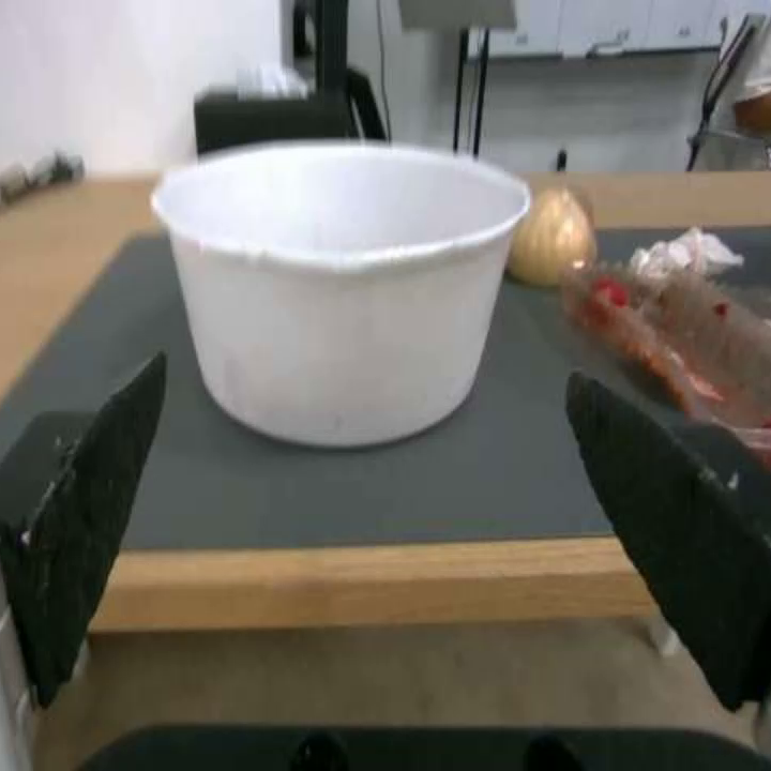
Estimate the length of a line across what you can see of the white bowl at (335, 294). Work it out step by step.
True size ≈ 17.9 cm
Edge pixels: (182, 294), (497, 294)
Size in the image = 497 - 182 = 315 px
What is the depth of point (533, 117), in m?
2.860
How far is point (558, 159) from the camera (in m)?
2.943
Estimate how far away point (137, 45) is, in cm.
76.7
